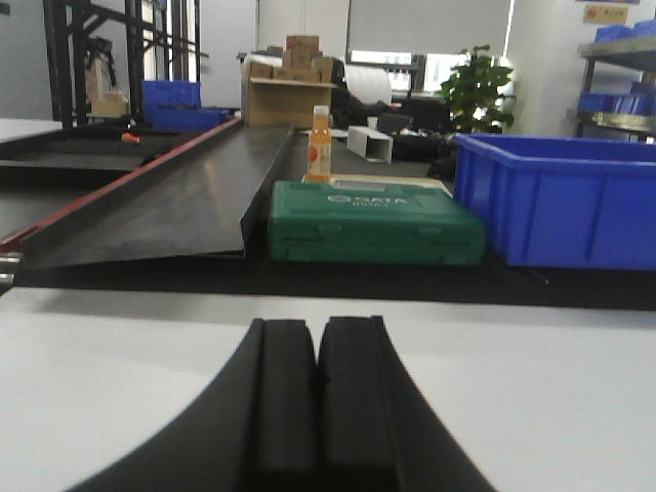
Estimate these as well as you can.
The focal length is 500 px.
Tell me if the point at (616, 223) is nearer to the camera than 40 cm. (Y/N)
N
What distance is there between the point at (607, 151) and the point at (30, 441)? Use a full sentence.
As the crow flies, the point at (607, 151) to the point at (30, 441) is 113.3 cm.
Figure out whether the point at (607, 151) or the point at (313, 371) is nearer the camera. Use a full sentence.
Between the point at (313, 371) and the point at (607, 151), the one closer to the camera is the point at (313, 371).
How far back from the lens is the point at (546, 364)? Use a full sentence.
The estimated depth of the point at (546, 364) from the camera is 60.7 cm.
